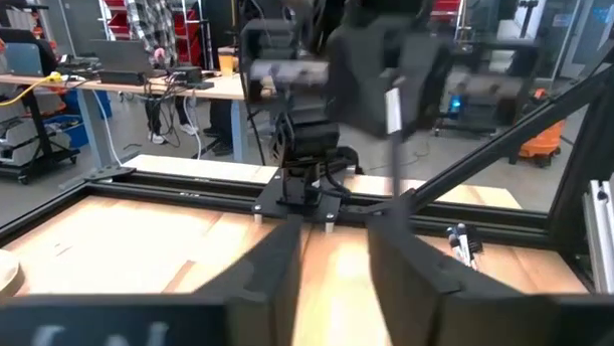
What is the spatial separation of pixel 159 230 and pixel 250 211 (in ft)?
0.432

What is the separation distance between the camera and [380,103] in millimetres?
166

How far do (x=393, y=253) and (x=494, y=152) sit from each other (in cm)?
37.8

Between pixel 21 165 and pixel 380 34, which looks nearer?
pixel 380 34

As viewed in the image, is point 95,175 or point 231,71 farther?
point 231,71

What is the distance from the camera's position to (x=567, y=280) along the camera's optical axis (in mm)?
384

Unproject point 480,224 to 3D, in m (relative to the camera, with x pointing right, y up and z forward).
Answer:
(0.250, -0.074, 0.465)

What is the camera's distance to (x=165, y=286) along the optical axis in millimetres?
363

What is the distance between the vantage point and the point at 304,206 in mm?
482

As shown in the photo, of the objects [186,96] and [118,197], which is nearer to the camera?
[118,197]

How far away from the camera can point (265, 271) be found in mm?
66

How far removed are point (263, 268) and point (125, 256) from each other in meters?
0.414

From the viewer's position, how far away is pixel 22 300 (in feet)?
0.115

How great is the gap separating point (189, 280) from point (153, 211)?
0.180 meters

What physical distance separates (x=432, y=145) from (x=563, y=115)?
9.181 feet

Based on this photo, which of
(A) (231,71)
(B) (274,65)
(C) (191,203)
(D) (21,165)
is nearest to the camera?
(B) (274,65)

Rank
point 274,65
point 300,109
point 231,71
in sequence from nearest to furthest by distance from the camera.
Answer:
point 274,65 → point 300,109 → point 231,71

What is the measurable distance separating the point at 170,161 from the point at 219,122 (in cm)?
162.8

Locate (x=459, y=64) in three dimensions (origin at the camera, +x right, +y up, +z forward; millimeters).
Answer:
(101, 71, 214)

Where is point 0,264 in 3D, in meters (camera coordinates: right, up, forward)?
(-0.343, -0.102, 0.360)

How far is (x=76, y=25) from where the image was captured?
391.6 centimetres

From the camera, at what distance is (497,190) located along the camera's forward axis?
58.8 cm

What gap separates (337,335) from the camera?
1.018ft
